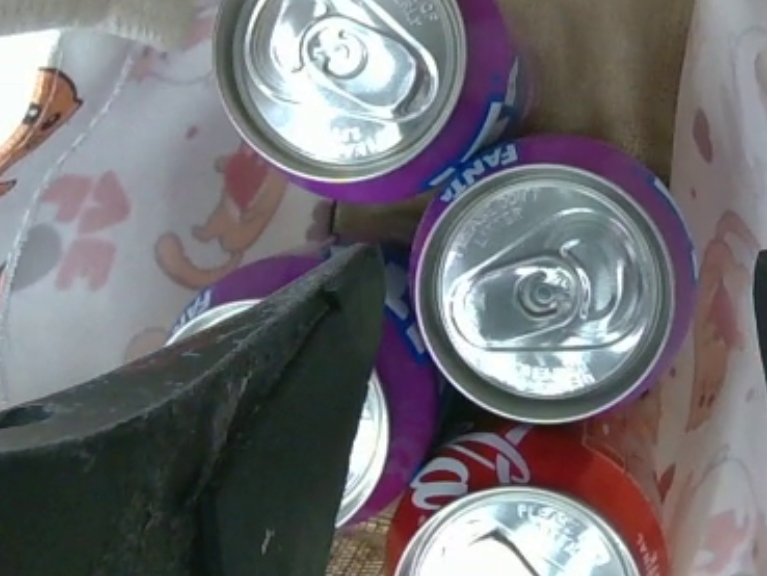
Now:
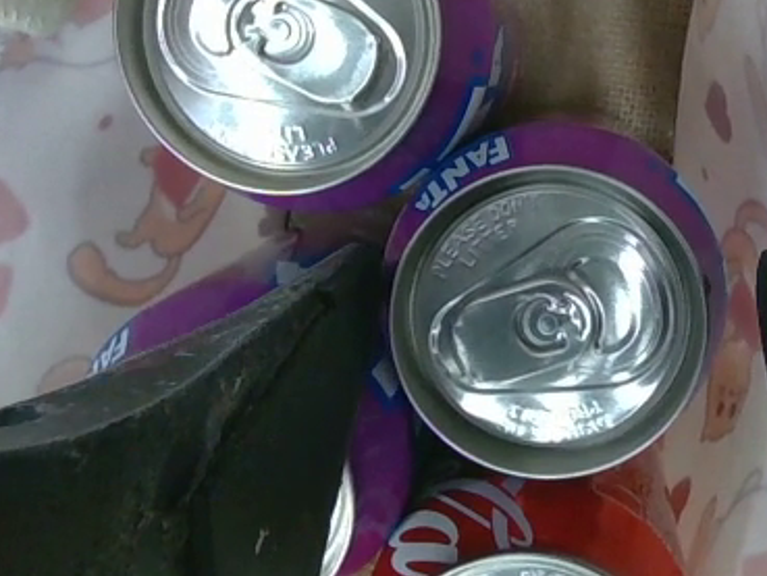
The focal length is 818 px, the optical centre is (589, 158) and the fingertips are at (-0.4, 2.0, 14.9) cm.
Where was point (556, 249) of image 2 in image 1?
[552, 232]
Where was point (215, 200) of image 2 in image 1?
[273, 205]
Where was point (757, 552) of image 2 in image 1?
[720, 511]
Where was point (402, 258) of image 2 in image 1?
[427, 240]
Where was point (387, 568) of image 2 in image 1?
[408, 504]
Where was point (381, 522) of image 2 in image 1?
[405, 467]
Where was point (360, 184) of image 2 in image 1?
[397, 176]
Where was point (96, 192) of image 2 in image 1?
[180, 190]
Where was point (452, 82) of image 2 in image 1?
[474, 97]
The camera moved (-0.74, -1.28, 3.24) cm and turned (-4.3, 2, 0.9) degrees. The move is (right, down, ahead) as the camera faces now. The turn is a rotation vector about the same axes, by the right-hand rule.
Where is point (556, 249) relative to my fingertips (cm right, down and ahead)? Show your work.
In image 1: (552, 232)
Lens distortion: small
Corrected for the turn = (552, 232) rotated by (4.3, -2, -0.9) degrees = (524, 171)
Shift in y = 171 - 249 = -78 px
Pixels from centre = 171 - 158 = 13 px
Depth = (focal length × move down - pixels from centre × move ahead) / shift = (818 × (-1.28) - 13 × 3.24) / (-78) = (-1047.04 - 42.12) / (-78) = -1089.16 / (-78) = 14.0 cm
Right of the camera = (x - centre x) × depth / focal length = (556 - 589) × 14.0 / 818 = -0.6 cm
Down from the camera = (y - centre y) × depth / focal length = (249 - 158) × 14.0 / 818 = 1.6 cm
From the fingertips = (right, down, depth) - fingertips = (-0.6, 1.6, 14.0) - (-0.4, 2.0, 14.9) = (-0.2, -0.4, -0.9) cm
Between the fingers? yes
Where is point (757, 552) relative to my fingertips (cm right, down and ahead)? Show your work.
In image 1: (720, 511)
Lens distortion: small
Corrected for the turn = (720, 511) rotated by (4.3, -2, -0.9) degrees = (692, 437)
Shift in y = 437 - 552 = -115 px
Pixels from centre = 437 - 158 = 279 px
Depth = (focal length × move down - pixels from centre × move ahead) / shift = (818 × (-1.28) - 279 × 3.24) / (-115) = (-1047.04 - 903.96) / (-115) = -1951 / (-115) = 17.0 cm
Right of the camera = (x - centre x) × depth / focal length = (757 - 589) × 17.0 / 818 = 3.5 cm
Down from the camera = (y - centre y) × depth / focal length = (552 - 158) × 17.0 / 818 = 8.2 cm
From the fingertips = (right, down, depth) - fingertips = (3.5, 8.2, 17.0) - (-0.4, 2.0, 14.9) = (3.9, 6.2, 2.1) cm
Between the fingers? no
